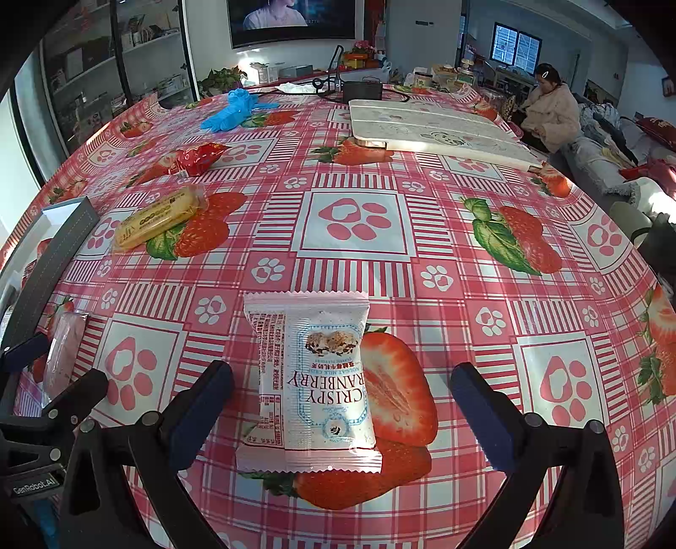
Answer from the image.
Input: Say the depth of the spot at pixel <369, 444>.
Output: The depth is 8.5 cm.
Input: What's the distance from my viewpoint to the spot at pixel <295, 392>?
Output: It's roughly 8.9 cm from the lens.
Input: Which sits closer to the camera, the spot at pixel <388, 162> or the spot at pixel <189, 143>, in this frame?
Output: That would be the spot at pixel <388, 162>.
Input: Find the distance between the spot at pixel <501, 102> and the camera.
Output: 89.9 cm.
Input: How far from the spot at pixel <388, 162> is the spot at pixel <243, 127>?
Output: My estimate is 22.2 cm.
Input: Tell me how far it is between the spot at pixel <369, 444> and the spot at pixel <295, 392>.
Output: ~3.4 cm
Input: From the camera's viewpoint, is the spot at pixel <243, 127> closer in than the spot at pixel <527, 375>? Return a boolean.
Output: False
